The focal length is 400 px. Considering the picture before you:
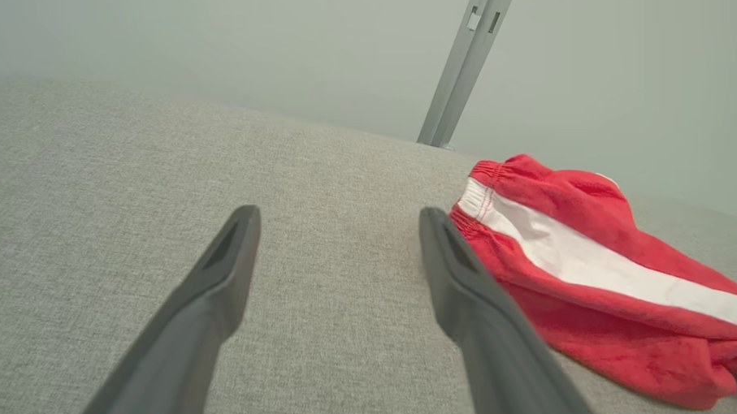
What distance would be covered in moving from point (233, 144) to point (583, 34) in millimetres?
690

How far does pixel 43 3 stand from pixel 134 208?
62.7cm

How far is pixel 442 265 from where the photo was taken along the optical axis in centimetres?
8.9

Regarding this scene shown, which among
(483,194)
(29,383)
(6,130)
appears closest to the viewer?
(29,383)

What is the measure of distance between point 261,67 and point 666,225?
636 mm

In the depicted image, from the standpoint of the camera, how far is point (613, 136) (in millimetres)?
864

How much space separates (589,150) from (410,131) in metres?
0.391

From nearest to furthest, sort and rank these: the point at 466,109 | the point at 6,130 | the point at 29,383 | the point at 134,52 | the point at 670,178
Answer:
1. the point at 29,383
2. the point at 6,130
3. the point at 134,52
4. the point at 466,109
5. the point at 670,178

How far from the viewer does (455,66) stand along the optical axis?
0.739 m

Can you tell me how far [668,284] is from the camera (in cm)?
25.7

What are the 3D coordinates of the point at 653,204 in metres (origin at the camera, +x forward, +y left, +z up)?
(0.524, -0.356, 0.004)

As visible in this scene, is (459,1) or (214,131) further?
(459,1)

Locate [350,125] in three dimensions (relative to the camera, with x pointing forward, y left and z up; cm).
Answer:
(78.1, 3.5, 16.3)

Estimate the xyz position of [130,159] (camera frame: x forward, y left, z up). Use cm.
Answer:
(28.5, 18.3, 3.7)

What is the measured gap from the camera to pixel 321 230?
0.915 ft

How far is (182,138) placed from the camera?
1.086 feet

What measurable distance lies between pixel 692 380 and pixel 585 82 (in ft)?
2.271

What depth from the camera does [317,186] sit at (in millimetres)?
323

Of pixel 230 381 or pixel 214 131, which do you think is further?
pixel 214 131

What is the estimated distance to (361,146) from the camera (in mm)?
423

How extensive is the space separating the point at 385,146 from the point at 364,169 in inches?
3.30

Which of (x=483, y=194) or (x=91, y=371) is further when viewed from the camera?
(x=483, y=194)

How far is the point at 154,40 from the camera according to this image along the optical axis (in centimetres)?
64.9
